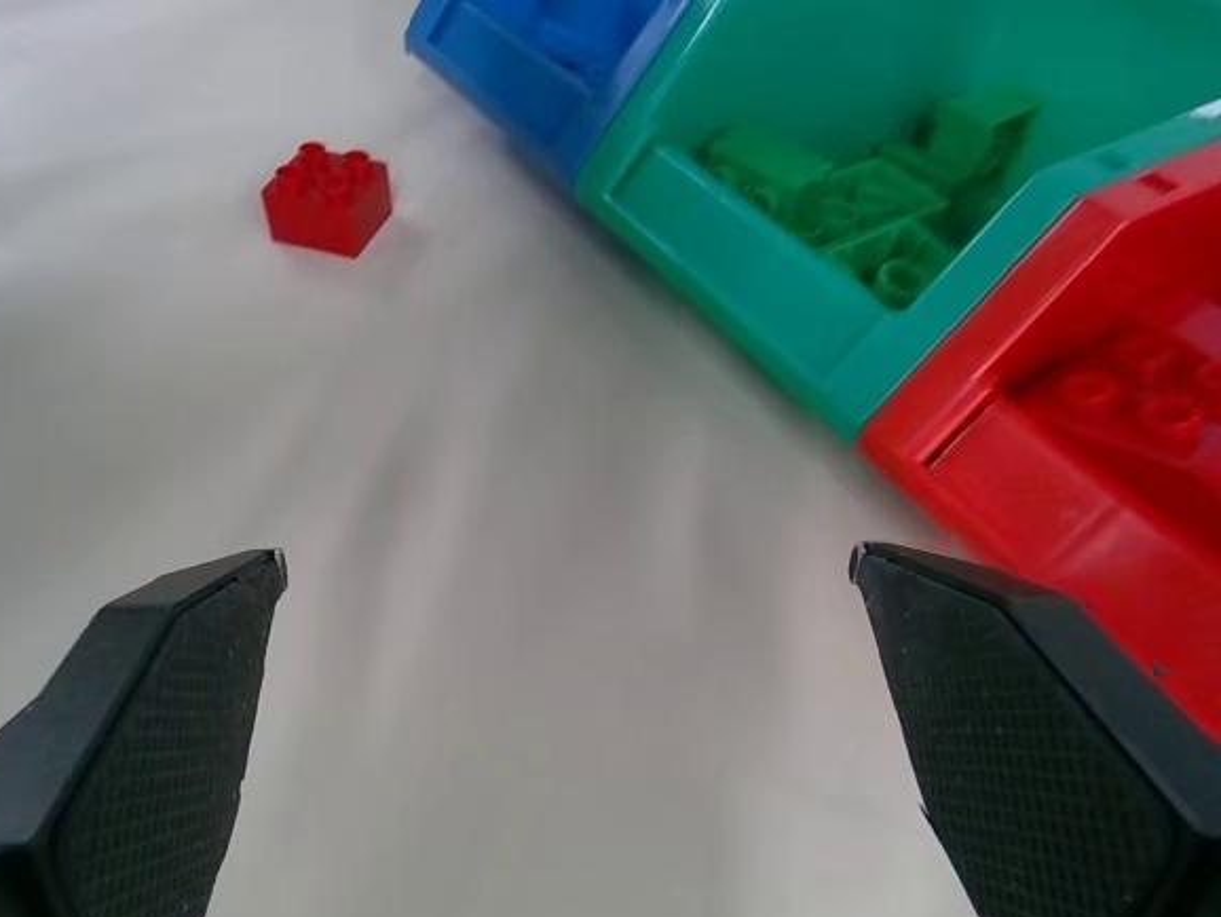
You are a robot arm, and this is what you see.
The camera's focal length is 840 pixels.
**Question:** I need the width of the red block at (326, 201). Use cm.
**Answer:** 4.0 centimetres

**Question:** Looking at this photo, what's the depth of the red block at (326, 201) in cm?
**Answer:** 25.9 centimetres

